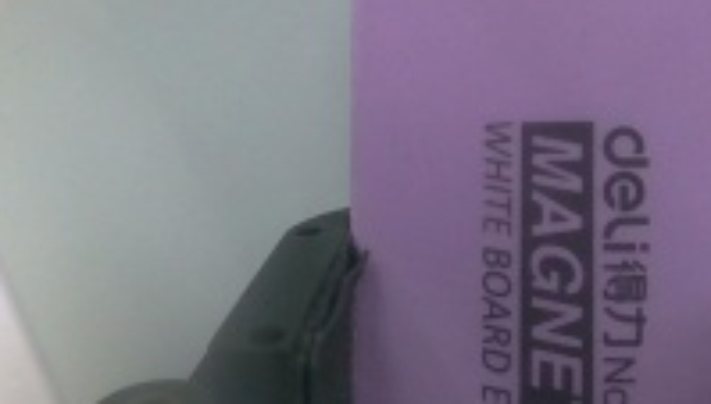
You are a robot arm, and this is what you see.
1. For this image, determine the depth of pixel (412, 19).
9.2 cm
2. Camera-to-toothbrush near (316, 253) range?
I can't tell, because I don't see any toothbrush.
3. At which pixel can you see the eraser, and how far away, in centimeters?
(559, 151), 8.5 cm
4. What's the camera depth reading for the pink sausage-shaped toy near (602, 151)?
I can't find the pink sausage-shaped toy in this picture.
